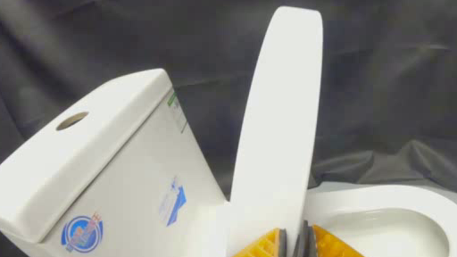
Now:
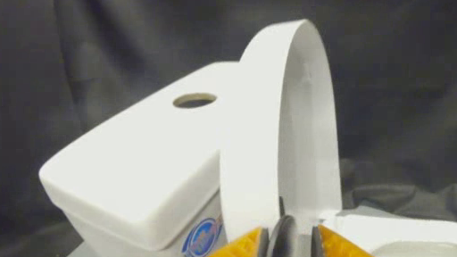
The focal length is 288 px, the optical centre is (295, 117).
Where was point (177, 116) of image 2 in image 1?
[57, 137]
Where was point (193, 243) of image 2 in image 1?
[70, 238]
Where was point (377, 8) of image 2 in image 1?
out of view
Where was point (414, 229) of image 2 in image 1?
[350, 199]
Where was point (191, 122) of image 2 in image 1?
[66, 139]
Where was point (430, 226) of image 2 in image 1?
[367, 192]
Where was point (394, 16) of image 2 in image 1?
out of view
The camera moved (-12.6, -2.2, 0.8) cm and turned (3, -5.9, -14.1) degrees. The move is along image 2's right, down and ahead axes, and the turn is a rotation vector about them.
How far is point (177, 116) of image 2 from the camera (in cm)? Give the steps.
In image 1: (57, 137)
Lens distortion: too large to triangulate
Depth: about 25.8 cm
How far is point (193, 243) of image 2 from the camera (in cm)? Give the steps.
In image 1: (70, 238)
Lens distortion: too large to triangulate
Depth: about 17.5 cm
